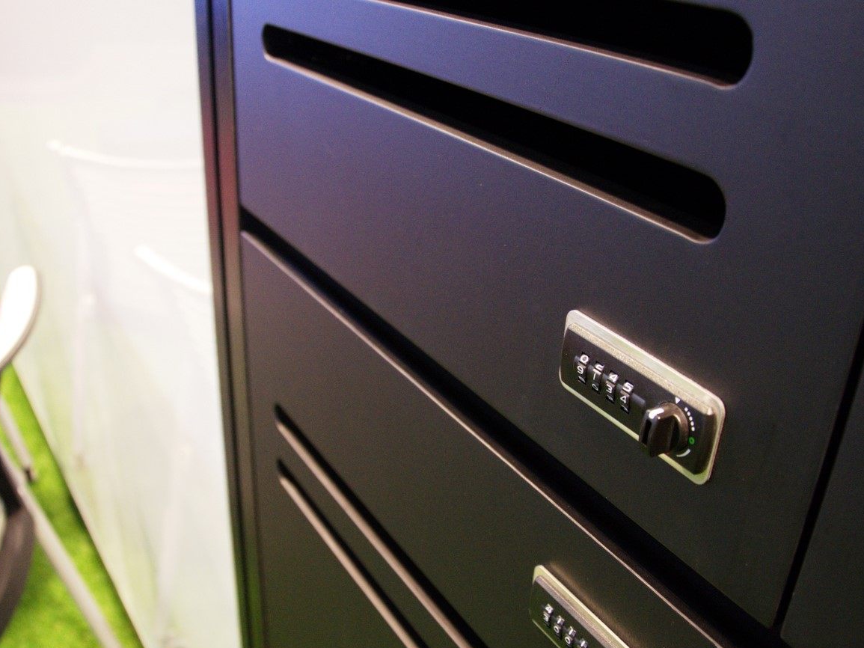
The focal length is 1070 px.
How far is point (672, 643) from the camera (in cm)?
48.7
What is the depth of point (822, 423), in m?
0.420
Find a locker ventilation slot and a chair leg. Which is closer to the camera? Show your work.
Locker ventilation slot: pixel (521, 138), depth ≈ 53.7 cm
Chair leg: pixel (73, 584), depth ≈ 146.2 cm
Depths: 53.7 < 146.2
Answer: locker ventilation slot
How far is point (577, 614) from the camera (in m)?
0.524
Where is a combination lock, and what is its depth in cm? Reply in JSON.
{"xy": [642, 396], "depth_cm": 46.3}
